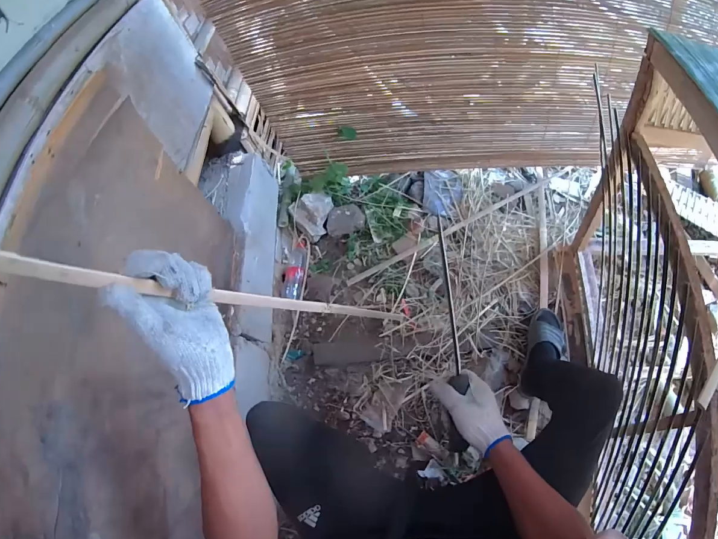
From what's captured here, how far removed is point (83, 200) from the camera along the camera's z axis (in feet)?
1.53

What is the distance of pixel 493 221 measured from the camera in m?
1.18

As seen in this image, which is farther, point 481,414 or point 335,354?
point 335,354

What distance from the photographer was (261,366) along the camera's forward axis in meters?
0.97

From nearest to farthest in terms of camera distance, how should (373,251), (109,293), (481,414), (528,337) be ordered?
(109,293)
(481,414)
(528,337)
(373,251)

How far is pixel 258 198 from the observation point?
111.4cm

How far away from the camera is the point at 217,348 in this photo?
0.31 m

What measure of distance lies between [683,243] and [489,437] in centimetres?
48.6

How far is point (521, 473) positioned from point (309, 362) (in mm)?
768

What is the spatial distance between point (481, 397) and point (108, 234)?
2.132ft

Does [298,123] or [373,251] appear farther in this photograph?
[298,123]

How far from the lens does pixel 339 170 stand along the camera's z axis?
3.968 feet

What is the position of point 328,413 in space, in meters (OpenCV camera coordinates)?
(-0.086, 0.409, 1.003)

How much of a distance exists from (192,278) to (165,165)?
0.54 metres

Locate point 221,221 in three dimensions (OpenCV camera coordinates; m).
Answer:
(-0.365, -0.130, 0.934)

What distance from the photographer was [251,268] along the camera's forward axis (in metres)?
1.00

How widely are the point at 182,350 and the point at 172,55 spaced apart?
84.4 centimetres

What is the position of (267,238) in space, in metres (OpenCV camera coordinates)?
(-0.284, -0.097, 1.135)

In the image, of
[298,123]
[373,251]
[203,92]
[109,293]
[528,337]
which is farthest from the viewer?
[298,123]

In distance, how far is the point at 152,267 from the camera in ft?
0.86

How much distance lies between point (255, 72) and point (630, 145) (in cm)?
128.7

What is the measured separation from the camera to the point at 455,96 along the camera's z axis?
1393mm

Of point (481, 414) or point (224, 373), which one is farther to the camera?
point (481, 414)
